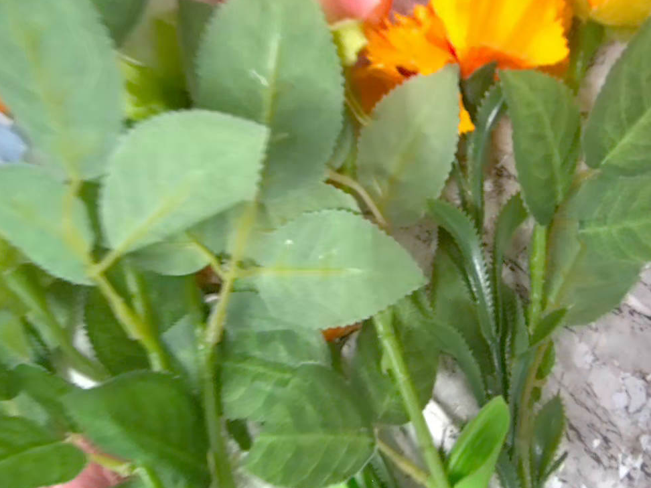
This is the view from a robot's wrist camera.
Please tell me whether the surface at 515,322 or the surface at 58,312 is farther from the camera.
The surface at 58,312

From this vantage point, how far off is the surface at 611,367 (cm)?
15.0 cm

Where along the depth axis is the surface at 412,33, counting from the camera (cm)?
13.4 cm

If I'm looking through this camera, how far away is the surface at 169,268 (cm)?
14.3 cm

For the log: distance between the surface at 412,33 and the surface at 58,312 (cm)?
15.5 cm

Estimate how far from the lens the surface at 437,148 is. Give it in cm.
14.5 cm

